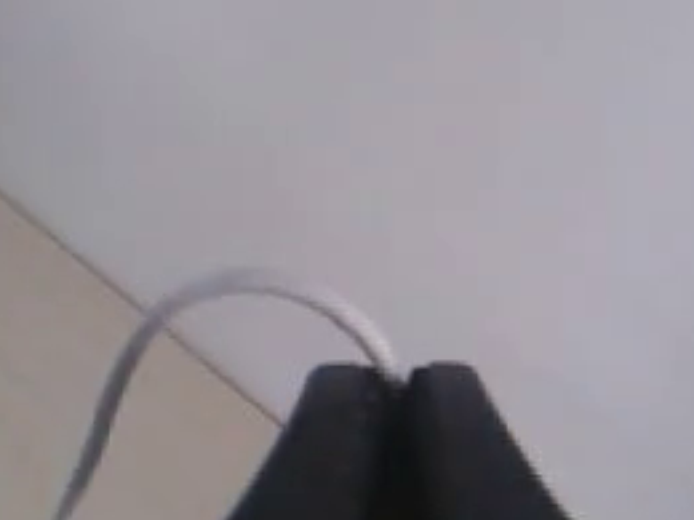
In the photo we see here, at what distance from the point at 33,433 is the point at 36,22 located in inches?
10.49

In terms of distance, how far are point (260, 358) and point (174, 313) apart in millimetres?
65

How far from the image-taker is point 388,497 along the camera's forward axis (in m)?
0.106

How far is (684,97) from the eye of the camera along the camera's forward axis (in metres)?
0.570

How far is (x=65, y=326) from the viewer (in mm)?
887

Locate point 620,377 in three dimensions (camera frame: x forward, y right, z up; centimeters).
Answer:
(65.9, 13.5, -5.7)

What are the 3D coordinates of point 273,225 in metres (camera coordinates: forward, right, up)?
(0.788, -0.044, 0.021)

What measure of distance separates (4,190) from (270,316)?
0.264 m

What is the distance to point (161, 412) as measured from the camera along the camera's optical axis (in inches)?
33.27

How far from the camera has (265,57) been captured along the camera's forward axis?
2.414ft

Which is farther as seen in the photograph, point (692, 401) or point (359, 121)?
point (359, 121)

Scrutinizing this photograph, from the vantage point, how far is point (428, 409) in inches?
4.22

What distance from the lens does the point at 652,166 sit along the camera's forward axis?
23.43 inches

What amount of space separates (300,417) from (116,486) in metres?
0.704

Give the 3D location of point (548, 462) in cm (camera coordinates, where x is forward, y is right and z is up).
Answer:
(71.6, 10.7, -10.6)

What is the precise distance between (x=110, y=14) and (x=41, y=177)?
16.7cm

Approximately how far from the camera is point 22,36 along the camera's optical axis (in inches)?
34.80

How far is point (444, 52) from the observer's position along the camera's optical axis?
649 mm

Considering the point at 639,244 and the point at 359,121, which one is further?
the point at 359,121

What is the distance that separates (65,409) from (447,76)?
33.6cm
